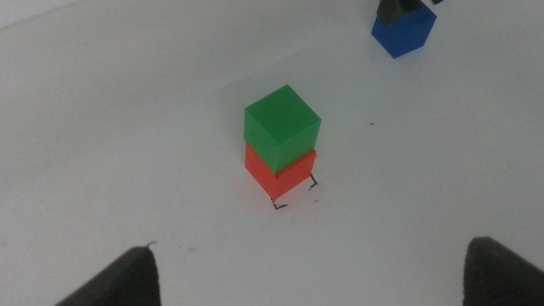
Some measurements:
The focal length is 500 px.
Q: Please report the distance between the lens and the green cube located at x=282, y=119. I need it in cm. Just the number.
A: 43.6
Q: Distance, the surface at x=467, y=298 to the surface at x=255, y=94 in cm? Just the number.
A: 48.1
Q: How far is the surface at x=76, y=172 from me, looking through this camera in cm? Just the number.
A: 51.9
Q: Between the surface at x=467, y=298 and the surface at x=51, y=166, which is further from where the shot was taken?
A: surface at x=51, y=166
Q: From where this photo was taken, how far away is the surface at x=291, y=139 in cm? Just the number.
A: 42.9
